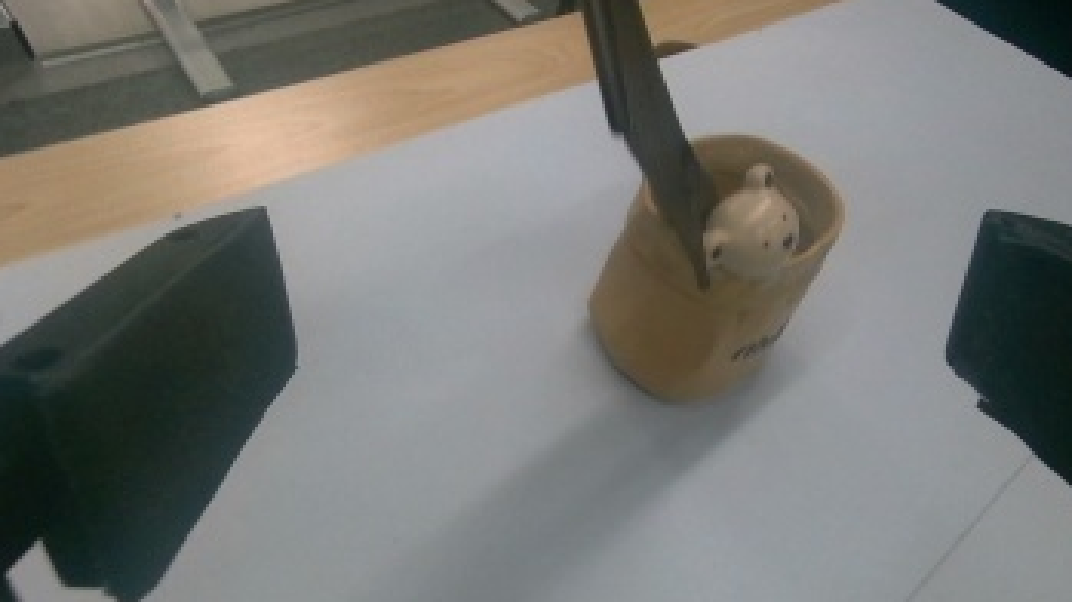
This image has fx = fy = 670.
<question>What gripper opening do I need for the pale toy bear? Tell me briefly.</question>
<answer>Approximately 1.0 in.</answer>
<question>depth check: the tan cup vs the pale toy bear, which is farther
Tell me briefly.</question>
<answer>The farther one is the tan cup.</answer>
